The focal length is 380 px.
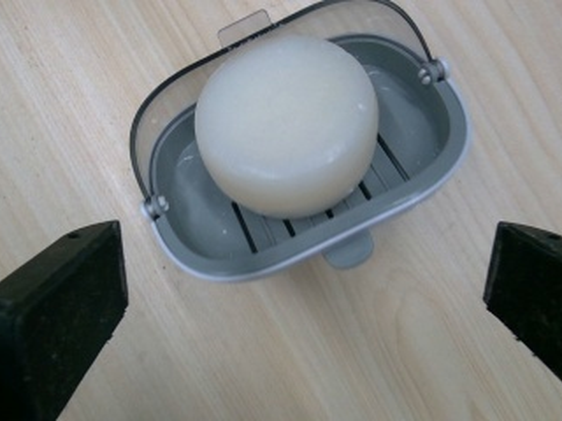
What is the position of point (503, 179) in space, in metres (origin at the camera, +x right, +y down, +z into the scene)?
(0.114, -0.016, 0.198)

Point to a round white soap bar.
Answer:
(287, 123)

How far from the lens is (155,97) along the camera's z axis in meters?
0.19

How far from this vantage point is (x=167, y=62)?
192 millimetres

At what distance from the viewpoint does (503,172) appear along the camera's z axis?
0.648ft

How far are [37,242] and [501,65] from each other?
255 millimetres

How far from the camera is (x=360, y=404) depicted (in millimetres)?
201

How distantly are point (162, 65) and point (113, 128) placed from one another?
41mm

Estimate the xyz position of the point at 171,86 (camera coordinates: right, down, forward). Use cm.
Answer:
(-5.6, -6.3, 19.2)

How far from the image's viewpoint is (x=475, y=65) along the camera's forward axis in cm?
19.5

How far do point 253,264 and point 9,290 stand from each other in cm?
9.6

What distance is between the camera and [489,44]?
0.638ft

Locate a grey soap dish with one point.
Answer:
(427, 188)

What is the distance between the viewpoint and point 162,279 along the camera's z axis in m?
0.20

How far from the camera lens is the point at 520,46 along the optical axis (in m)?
0.20

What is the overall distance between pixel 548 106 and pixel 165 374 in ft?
0.79
